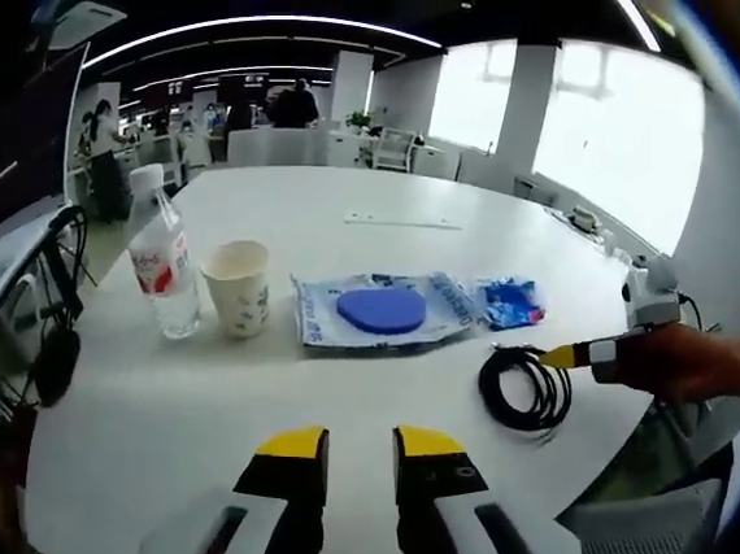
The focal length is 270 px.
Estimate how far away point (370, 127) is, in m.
3.14
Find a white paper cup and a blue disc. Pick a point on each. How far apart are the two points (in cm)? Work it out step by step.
White paper cup: at (239, 258), depth ≈ 24.9 cm
Blue disc: at (383, 312), depth ≈ 30.8 cm
Difference across the image ≈ 15.5 cm
Depth difference = 30.8 - 24.9 = 5.9 cm
Straight-line distance = √(difference across the image² + depth difference²) = √(15.5² + 5.9²) = 16.6 cm
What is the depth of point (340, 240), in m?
0.47
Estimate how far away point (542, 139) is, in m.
2.03
